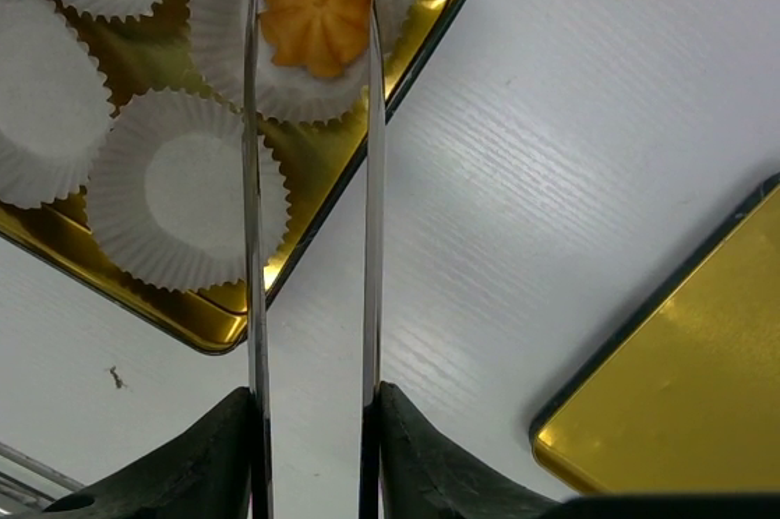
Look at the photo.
Prompt: The gold tin at (673, 412) should sit in the middle of the final image. Trimming is not allowed, only adding canvas: which side, left or right?
a: left
b: right
Response: b

Prompt: Turning the image 90 degrees counterclockwise, in which half would the gold tin at (673, 412) land, bottom or top?
a: bottom
b: top
Response: b

